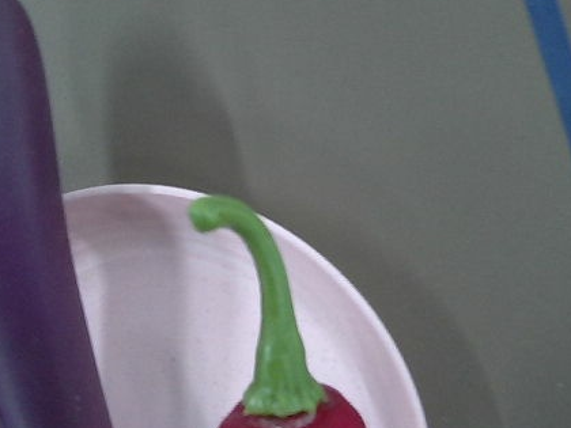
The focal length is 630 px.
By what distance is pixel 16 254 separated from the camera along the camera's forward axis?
0.522 feet

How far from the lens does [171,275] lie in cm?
23.9

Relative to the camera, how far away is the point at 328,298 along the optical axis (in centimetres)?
22.4

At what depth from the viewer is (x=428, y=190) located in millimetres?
230

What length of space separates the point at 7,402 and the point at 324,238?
4.76 inches

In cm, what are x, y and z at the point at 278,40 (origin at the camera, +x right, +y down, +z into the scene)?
(-0.3, -6.4, 23.5)

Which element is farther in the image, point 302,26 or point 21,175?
point 302,26

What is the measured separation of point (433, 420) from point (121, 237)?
13.4 cm

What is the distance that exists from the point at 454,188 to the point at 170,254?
0.351 ft

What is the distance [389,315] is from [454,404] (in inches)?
1.55

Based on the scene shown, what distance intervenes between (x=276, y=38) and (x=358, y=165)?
0.056 m

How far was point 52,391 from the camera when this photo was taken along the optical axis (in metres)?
0.170

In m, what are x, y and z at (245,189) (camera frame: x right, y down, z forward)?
(-0.015, -0.009, 0.238)

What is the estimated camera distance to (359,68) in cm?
23.2

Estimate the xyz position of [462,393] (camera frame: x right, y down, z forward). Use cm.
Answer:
(6.4, 6.5, 23.1)

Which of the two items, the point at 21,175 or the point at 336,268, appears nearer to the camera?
the point at 21,175

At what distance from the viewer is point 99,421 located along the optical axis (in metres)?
0.185

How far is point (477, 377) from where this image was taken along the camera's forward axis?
23.0cm

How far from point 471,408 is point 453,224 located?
0.220 ft

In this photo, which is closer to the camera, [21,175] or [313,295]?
[21,175]

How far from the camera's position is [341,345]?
22.8cm
